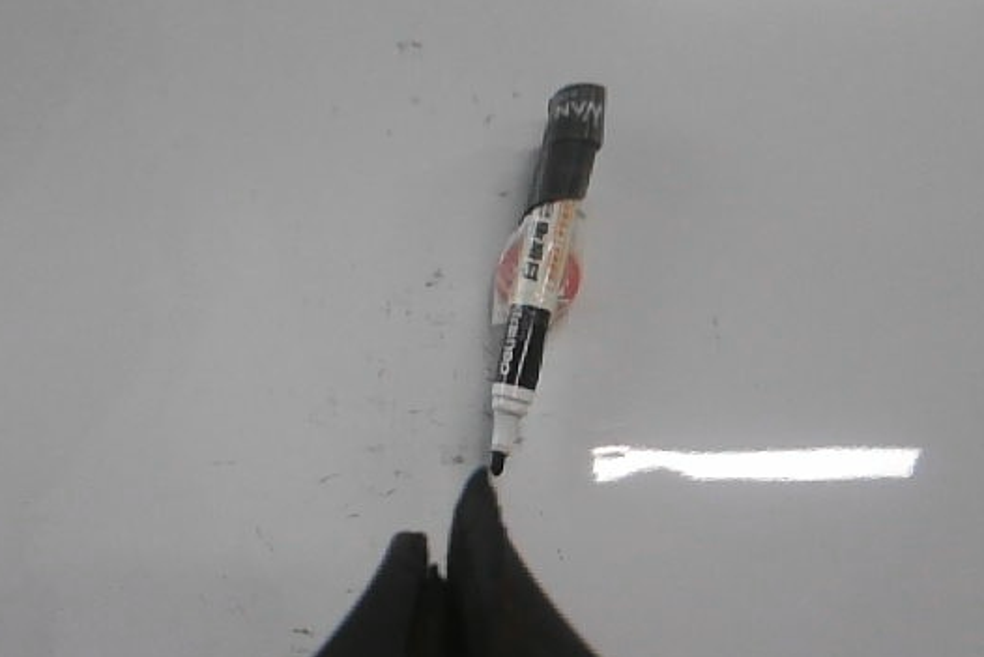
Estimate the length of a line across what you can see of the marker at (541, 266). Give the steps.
Physical span ≈ 13.6 cm
Edges: (495, 474), (583, 85)
Span in pixels = √((583 − 495)² + (474 − 85)²) = 399 px
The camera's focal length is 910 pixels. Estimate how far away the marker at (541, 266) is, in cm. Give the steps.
Distance = focal length × physical span / span in pixels = 910 × 13.6 / 399 = 31.0 cm
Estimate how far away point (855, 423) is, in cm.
32.0
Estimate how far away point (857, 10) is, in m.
0.341
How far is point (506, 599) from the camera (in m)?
0.101
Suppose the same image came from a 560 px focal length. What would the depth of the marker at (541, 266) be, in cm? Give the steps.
Distance = focal length × physical span / span in pixels = 560 × 13.6 / 399 = 19.1 cm
